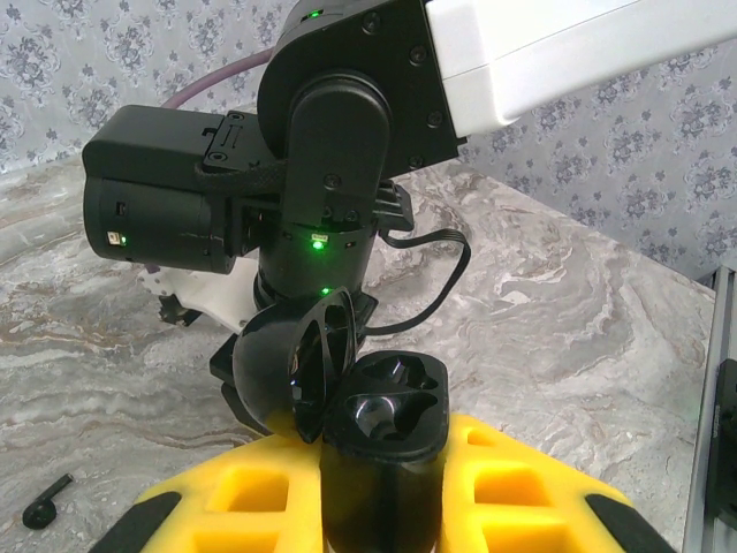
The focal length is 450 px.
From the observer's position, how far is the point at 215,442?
32.1 cm

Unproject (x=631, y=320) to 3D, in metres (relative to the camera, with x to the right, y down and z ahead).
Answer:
(0.293, 0.050, 0.510)

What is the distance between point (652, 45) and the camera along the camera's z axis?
0.510 ft

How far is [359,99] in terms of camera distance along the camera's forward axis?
0.468 ft

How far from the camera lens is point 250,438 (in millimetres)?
329

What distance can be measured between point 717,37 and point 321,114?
14.0 centimetres

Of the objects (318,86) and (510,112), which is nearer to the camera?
(318,86)

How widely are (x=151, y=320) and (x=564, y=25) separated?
369 mm

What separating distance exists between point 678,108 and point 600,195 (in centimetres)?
15.1

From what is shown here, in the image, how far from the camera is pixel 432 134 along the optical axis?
6.49 inches

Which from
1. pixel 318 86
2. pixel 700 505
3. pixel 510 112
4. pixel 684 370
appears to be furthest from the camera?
pixel 684 370

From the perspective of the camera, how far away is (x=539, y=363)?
43.5 centimetres

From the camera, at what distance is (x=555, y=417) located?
39.3cm

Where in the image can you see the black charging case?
(386, 432)

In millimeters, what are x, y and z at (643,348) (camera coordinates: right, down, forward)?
(288, 76, 479)

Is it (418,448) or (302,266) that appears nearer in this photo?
(418,448)

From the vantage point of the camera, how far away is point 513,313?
480mm

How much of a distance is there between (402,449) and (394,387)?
0.018 m
